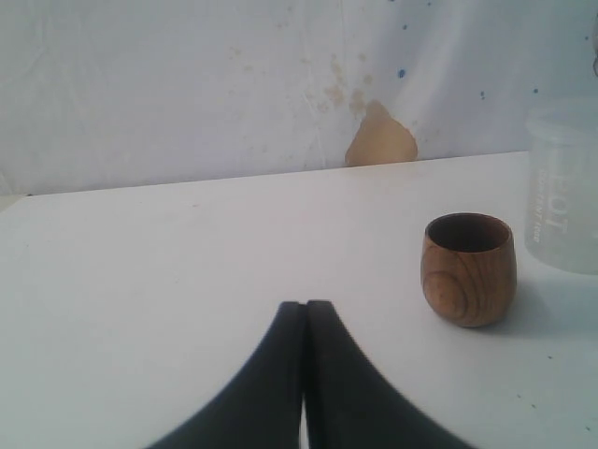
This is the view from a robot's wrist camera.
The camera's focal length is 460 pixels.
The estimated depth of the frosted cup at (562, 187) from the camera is 0.403 metres.
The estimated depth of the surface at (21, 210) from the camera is 0.744 metres.
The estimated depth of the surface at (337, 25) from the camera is 0.599 metres.
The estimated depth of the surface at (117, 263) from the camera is 0.551 metres.
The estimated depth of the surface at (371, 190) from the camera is 0.629 metres.
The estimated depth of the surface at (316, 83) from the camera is 0.648 metres.
